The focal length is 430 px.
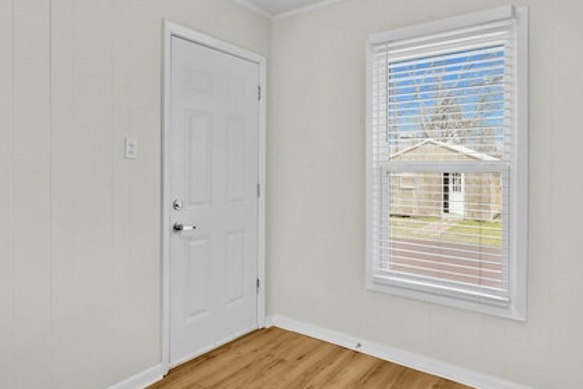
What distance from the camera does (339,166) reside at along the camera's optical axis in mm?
3051

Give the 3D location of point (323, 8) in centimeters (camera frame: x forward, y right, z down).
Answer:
(307, 23, -135)

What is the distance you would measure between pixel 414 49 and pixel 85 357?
2559mm

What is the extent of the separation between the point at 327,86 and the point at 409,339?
178 centimetres

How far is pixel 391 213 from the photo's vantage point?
2.87 m

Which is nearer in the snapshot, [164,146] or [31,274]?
[31,274]

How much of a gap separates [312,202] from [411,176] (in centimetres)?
78

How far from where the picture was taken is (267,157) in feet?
11.0

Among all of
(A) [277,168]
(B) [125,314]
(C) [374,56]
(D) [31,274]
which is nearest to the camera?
(D) [31,274]

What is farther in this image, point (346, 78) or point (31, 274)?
point (346, 78)

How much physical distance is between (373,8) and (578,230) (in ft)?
5.86

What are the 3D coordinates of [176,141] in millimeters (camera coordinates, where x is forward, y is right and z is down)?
(2623, -709, -327)

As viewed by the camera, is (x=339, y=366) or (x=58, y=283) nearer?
(x=58, y=283)

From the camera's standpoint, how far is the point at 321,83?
3100 mm

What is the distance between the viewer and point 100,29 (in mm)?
2163

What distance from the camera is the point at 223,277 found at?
9.98 feet

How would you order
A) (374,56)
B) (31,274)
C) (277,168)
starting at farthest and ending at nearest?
(277,168), (374,56), (31,274)

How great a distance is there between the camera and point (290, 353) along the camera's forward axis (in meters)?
2.96

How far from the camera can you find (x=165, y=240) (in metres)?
2.57

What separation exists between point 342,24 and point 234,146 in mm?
1146

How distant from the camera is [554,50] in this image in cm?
224

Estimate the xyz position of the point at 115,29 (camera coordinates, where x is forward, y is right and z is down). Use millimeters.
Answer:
(2231, -940, -882)

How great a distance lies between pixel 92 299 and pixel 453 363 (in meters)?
2.08
